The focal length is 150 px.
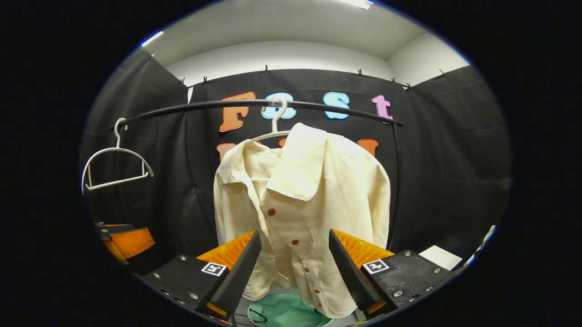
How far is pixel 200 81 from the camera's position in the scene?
959 mm

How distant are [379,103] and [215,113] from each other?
1.324 meters

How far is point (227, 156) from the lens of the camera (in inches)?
12.63

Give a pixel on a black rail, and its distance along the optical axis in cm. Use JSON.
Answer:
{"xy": [254, 102], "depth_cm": 28.3}

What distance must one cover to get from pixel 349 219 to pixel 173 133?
1169 mm

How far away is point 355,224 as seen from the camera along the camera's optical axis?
0.183 metres

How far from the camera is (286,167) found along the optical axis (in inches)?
9.11

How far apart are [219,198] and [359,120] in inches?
40.77

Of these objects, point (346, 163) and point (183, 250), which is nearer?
point (346, 163)

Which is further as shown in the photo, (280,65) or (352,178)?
(280,65)

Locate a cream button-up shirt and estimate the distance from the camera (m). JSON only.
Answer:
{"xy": [309, 209], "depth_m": 0.249}

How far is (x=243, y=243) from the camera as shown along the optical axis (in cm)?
11.4

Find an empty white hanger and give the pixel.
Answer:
(116, 165)

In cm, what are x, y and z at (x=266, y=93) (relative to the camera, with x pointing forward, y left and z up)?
(95.7, 19.2, 62.6)

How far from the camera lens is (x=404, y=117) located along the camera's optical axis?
915mm

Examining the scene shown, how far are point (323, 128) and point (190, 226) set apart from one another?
130.4cm

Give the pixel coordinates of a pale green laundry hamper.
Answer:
(284, 313)

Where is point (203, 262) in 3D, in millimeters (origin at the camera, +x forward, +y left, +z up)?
(65, 62, -75)

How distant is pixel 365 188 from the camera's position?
19.8 centimetres

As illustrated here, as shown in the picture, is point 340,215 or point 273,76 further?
point 273,76

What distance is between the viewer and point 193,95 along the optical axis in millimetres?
969
